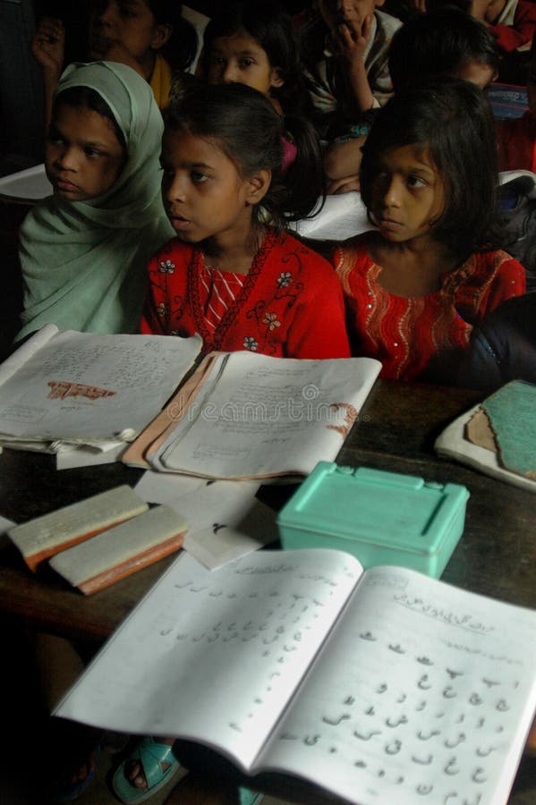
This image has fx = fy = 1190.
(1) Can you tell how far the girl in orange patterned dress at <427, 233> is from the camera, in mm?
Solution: It's 1503 millimeters away.
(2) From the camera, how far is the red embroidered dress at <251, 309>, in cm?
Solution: I'd say 165.1 centimeters.
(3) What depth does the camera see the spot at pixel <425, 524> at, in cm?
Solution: I'd say 117.2 centimeters.
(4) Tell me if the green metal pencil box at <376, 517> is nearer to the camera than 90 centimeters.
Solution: no
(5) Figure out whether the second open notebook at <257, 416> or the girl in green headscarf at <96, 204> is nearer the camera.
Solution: The second open notebook sits closer.
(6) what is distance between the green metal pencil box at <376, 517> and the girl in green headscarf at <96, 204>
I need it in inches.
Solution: Around 30.0 inches.
